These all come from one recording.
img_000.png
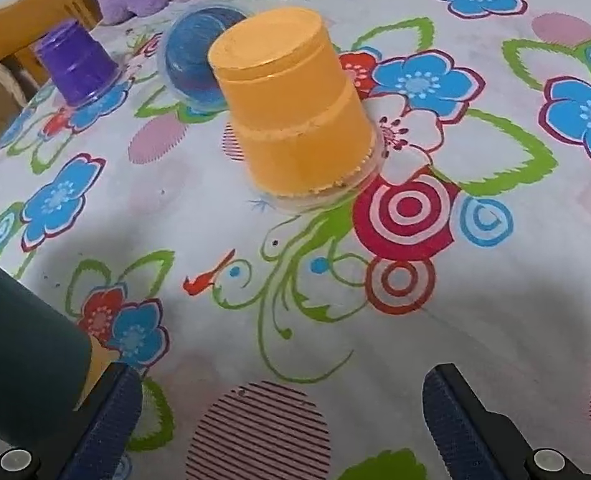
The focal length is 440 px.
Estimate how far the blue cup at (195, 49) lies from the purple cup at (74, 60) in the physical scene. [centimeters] approximately 16.6 cm
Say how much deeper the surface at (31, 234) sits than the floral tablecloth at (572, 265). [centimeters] approximately 13.6 cm
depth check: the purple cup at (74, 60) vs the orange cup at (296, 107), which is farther the purple cup
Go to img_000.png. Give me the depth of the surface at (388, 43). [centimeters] approximately 28.8 cm
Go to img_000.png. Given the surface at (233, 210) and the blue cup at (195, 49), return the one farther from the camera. the blue cup at (195, 49)
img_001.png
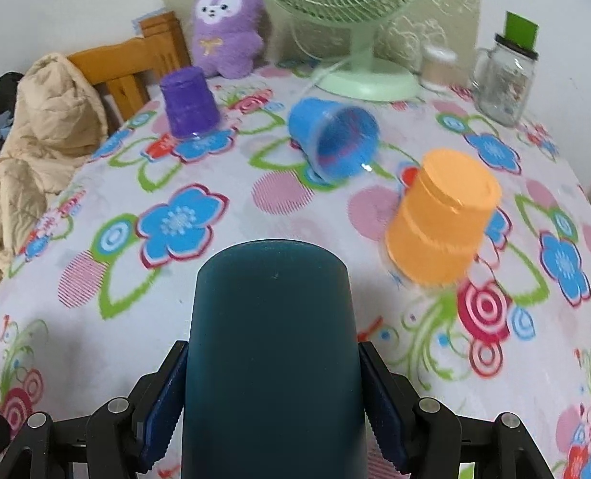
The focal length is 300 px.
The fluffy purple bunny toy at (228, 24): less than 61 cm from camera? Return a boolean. true
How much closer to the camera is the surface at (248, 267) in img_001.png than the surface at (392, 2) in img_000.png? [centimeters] 22.9 cm
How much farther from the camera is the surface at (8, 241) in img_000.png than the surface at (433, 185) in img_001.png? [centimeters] 15.3 cm
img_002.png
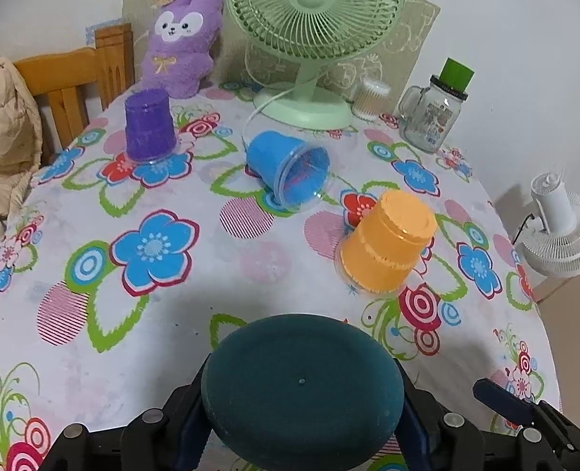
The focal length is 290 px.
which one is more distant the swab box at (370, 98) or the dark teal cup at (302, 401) the swab box
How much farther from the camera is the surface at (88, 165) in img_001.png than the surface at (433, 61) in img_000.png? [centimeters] 6.7 cm
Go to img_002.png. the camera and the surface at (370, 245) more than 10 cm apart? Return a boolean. true
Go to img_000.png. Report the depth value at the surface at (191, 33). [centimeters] approximately 27.0 cm
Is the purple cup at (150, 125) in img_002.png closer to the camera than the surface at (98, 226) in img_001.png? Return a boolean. false
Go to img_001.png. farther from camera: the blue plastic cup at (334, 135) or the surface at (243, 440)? the blue plastic cup at (334, 135)
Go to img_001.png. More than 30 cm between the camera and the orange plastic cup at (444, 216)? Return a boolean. false
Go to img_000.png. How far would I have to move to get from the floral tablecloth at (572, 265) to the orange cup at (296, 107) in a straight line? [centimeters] approximately 13.2 cm
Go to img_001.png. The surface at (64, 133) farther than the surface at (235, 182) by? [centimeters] approximately 20.4 cm
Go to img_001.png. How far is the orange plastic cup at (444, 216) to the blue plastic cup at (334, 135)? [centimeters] approximately 16.7 cm
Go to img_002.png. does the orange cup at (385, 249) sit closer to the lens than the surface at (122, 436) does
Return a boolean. false
